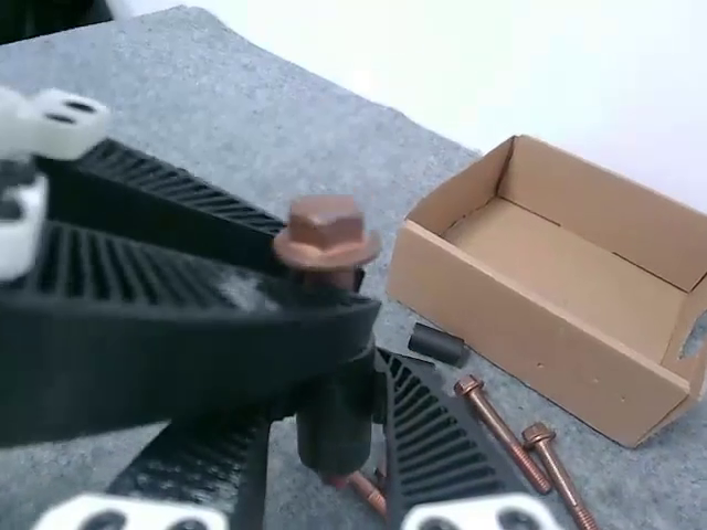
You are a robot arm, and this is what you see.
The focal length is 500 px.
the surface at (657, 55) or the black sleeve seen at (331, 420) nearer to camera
That would be the black sleeve seen at (331, 420).
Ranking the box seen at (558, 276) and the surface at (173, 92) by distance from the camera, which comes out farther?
The surface at (173, 92) is the farther one.
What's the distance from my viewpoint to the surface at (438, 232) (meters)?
0.405 meters.
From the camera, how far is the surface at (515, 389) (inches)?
The camera is 12.8 inches from the surface at (515, 389).
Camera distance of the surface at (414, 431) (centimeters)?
It's roughly 9.3 centimeters from the lens.
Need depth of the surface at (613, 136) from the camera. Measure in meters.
0.457 meters, roughly.
